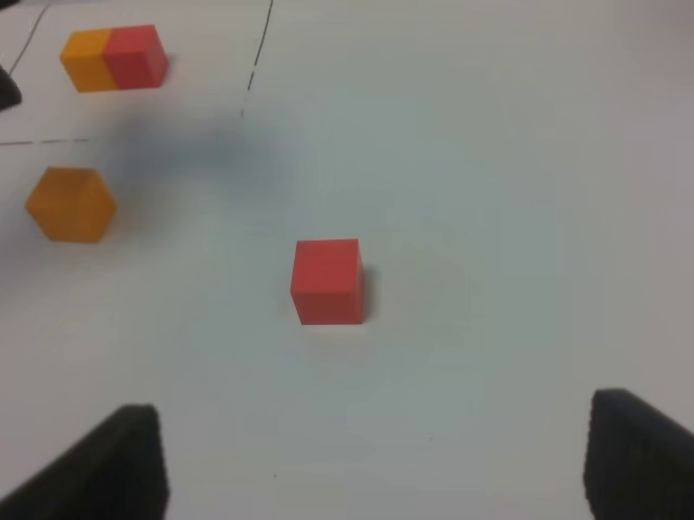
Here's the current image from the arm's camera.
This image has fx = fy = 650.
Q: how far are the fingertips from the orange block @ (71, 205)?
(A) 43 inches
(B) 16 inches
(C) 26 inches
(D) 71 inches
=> B
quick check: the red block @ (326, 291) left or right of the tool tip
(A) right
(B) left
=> B
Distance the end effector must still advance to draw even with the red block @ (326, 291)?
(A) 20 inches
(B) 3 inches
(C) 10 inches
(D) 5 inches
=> C
